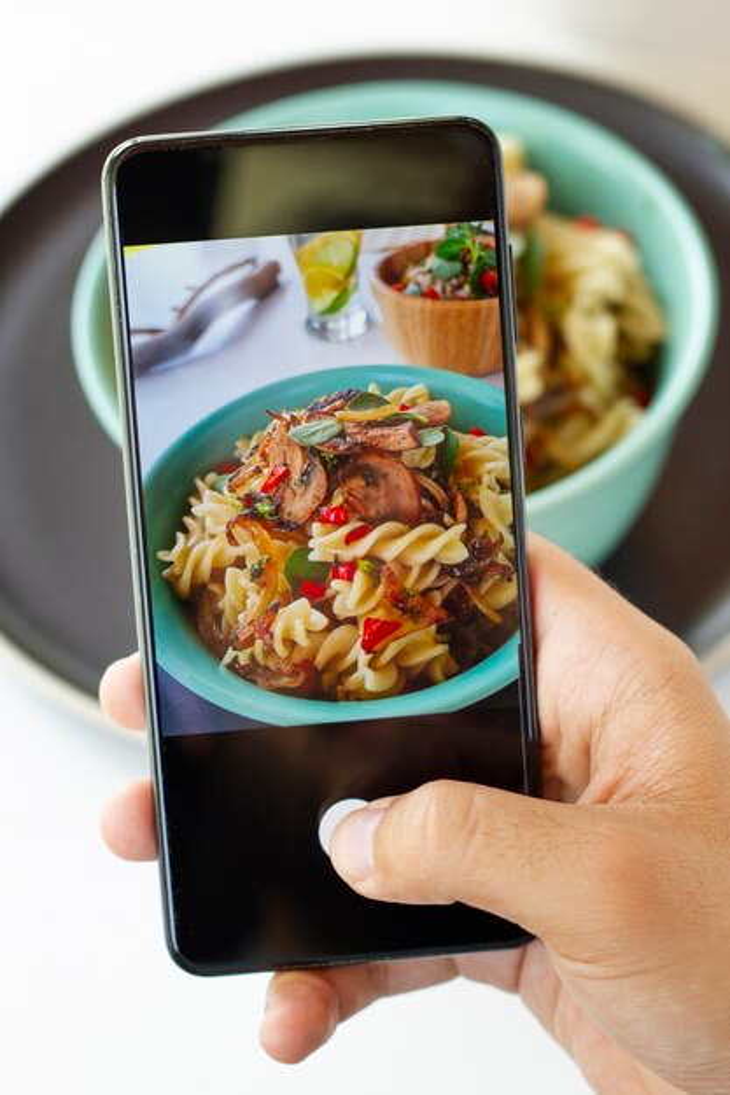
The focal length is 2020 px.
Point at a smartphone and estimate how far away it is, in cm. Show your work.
Pixel: (321, 516)
Edges: (314, 964), (321, 132)
Span in the image = √((321 - 314)² + (964 - 132)²) = 832 px
Real span ≈ 15.4 cm
Depth = focal length × real span / span in the image = 2020 × 15.4 / 832 = 37.4 cm
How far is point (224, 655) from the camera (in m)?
0.374
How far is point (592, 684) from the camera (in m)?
0.391
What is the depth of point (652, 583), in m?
0.489
